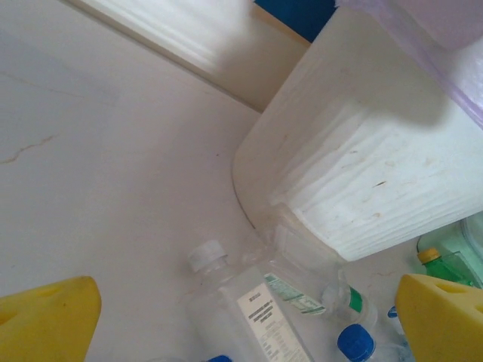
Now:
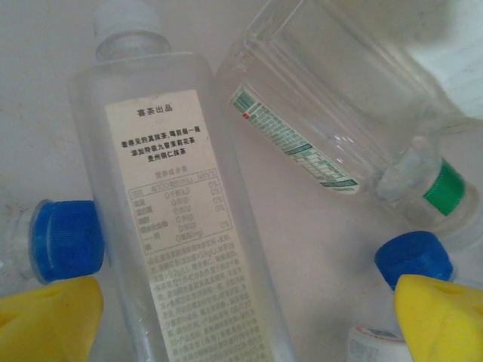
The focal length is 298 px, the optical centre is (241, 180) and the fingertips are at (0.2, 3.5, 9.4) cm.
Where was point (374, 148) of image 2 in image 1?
[326, 288]
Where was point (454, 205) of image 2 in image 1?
[361, 306]
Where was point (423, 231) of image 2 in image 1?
[353, 324]
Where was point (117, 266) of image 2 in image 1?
out of view
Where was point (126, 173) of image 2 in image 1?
[255, 331]
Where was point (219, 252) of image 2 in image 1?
[300, 358]
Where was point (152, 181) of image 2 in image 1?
[265, 332]
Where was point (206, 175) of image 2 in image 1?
[282, 322]
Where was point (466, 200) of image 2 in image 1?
[363, 302]
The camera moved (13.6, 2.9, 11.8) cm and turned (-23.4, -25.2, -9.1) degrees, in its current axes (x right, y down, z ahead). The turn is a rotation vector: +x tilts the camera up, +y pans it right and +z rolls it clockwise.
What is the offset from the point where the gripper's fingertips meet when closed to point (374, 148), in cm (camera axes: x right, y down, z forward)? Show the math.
Match in image 1: (326, 288)
Lens distortion: small
With the camera's turn undone = (326, 288) rotated by (23.4, 25.2, 9.1) degrees = (473, 196)
Shift in x = 473 - 374 = 99 px
Pixels from centre = 473 - 241 = 232 px
Depth = (focal length * move right - pixels from centre * move ahead) / shift = (298 * 13.6 - 232 * 11.8) / 99 = (4052.8 - 2737.6) / 99 = 1315.2 / 99 = 13.3 cm
Right of the camera = (x - centre x) * depth / focal length = (374 - 241) * 13.3 / 298 = 5.9 cm
Down from the camera = (y - centre y) * depth / focal length = (148 - 180) * 13.3 / 298 = -1.4 cm
From the fingertips = (right, down, depth) - fingertips = (5.9, -1.4, 13.3) - (0.2, 3.5, 9.4) = (5.7, -4.9, 3.9) cm
Would the fingertips close on that exact spot? no
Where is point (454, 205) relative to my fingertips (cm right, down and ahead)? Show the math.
Match in image 1: (361, 306)
Lens distortion: small
With the camera's turn undone = (361, 306) rotated by (23.4, 25.2, 9.1) degrees = (514, 226)
Shift in x = 514 - 454 = 60 px
Pixels from centre = 514 - 241 = 273 px
Depth = (focal length * move right - pixels from centre * move ahead) / shift = (298 * 13.6 - 273 * 11.8) / 60 = (4052.8 - 3221.4) / 60 = 831.4 / 60 = 13.9 cm
Right of the camera = (x - centre x) * depth / focal length = (454 - 241) * 13.9 / 298 = 9.9 cm
Down from the camera = (y - centre y) * depth / focal length = (205 - 180) * 13.9 / 298 = 1.2 cm
From the fingertips = (right, down, depth) - fingertips = (9.9, 1.2, 13.9) - (0.2, 3.5, 9.4) = (9.7, -2.3, 4.5) cm
Would the fingertips close on that exact spot? no
